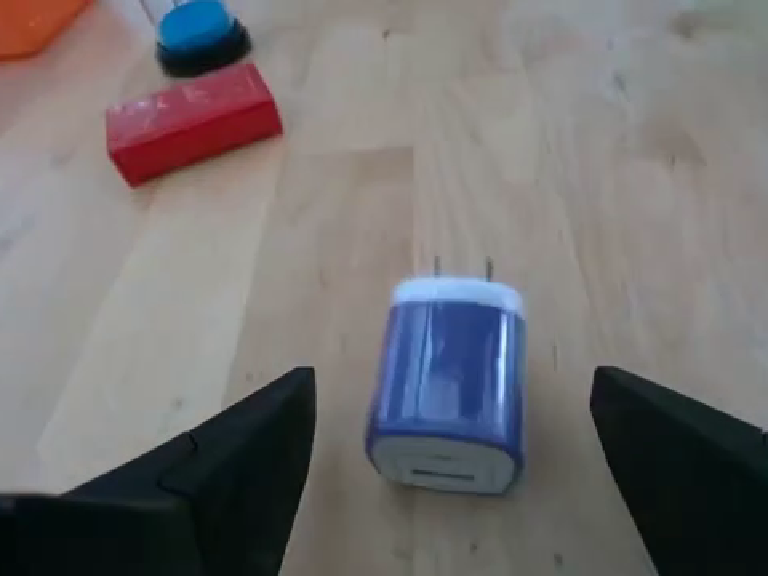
From the camera, how far is the red block @ (192, 122)? Answer in centimetres. Answer in JSON.
=> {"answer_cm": 18.7}
From the camera, how far is the purple charger block @ (447, 384)? Answer in centimetres. Answer in JSON.
=> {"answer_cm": 9.1}
For the purple charger block @ (447, 384), is its width over 5 centimetres? Answer in JSON.
=> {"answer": false}
Q: distance between the red block @ (192, 122) and the purple charger block @ (447, 384)? Answer in centimetres. Answer in JSON.
=> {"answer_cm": 15.0}
How long do you think the purple charger block @ (447, 384) is? Answer in centimetres. Answer in JSON.
=> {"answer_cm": 4.3}
